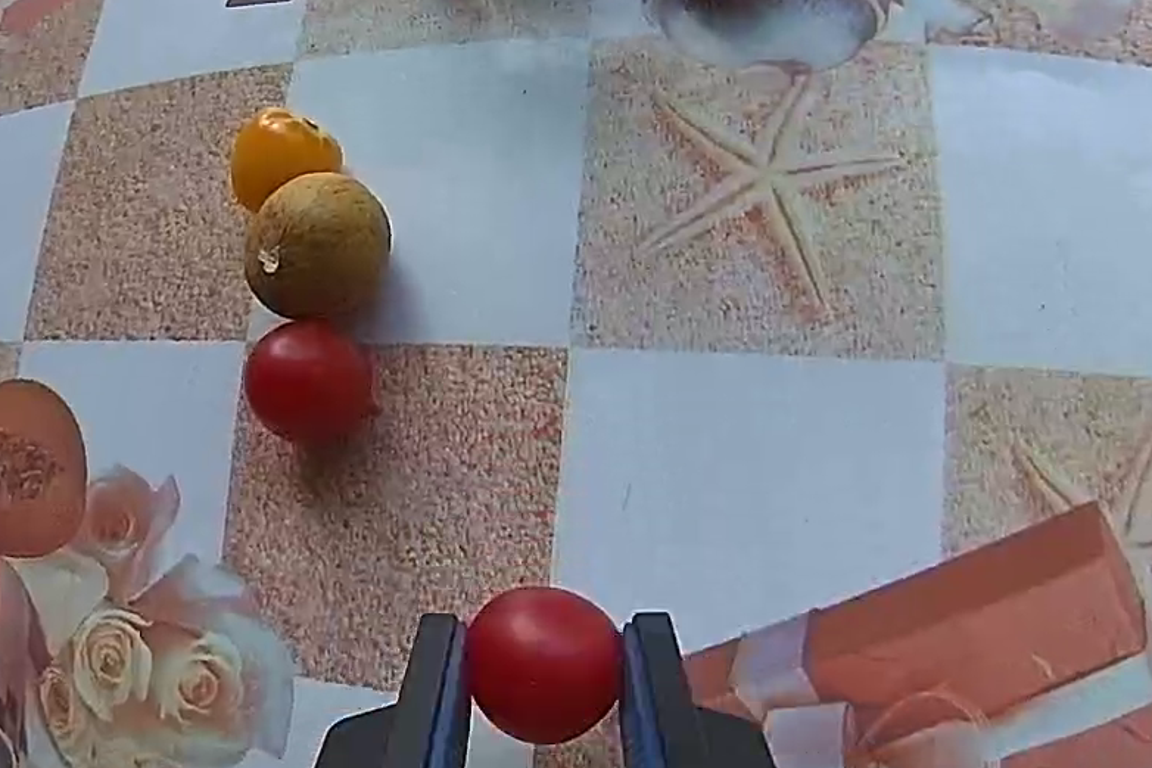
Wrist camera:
Prompt: With zero at the image's left edge, would a horizontal ruler reading at the red tomato near column 308, row 381 exceed one at the smooth tomato near column 544, row 665?
Response: no

Prompt: Would the red tomato near column 308, row 381 have to move leftward in the picture to reach its centre?
Response: no

Prompt: Swinging the camera to the left, is the tan fruit near column 320, row 245 lost from view earlier or later than the middle of the current shot?
Response: later

Prompt: If a scanner swept across the photo starting from its right edge, which would it reach first, the smooth tomato near column 544, row 665 or the tan fruit near column 320, row 245?
Response: the smooth tomato

Prompt: Sorting items by how far they are from the camera, closest first, does the yellow tomato near column 283, row 156 come after the smooth tomato near column 544, row 665?
Response: yes

